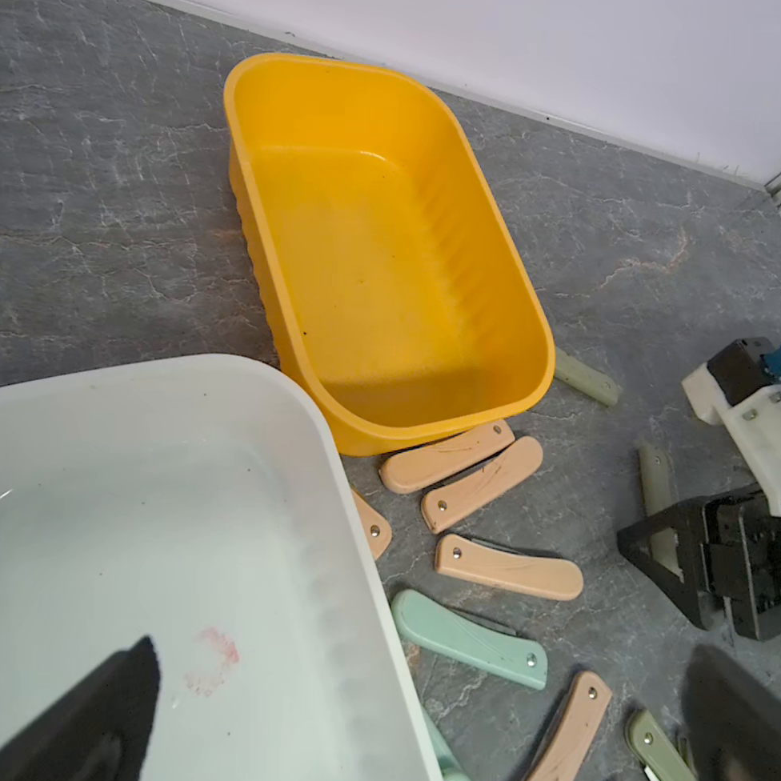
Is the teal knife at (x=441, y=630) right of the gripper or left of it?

right

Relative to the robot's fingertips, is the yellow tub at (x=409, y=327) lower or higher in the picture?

higher

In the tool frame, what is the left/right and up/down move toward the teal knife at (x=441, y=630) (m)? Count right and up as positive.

(0.021, -0.158)

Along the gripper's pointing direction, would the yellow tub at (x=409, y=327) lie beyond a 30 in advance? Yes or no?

no

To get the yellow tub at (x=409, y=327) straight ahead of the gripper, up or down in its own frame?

down

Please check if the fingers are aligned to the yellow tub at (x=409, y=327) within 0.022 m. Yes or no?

no

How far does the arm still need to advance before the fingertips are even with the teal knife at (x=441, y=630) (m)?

0.139

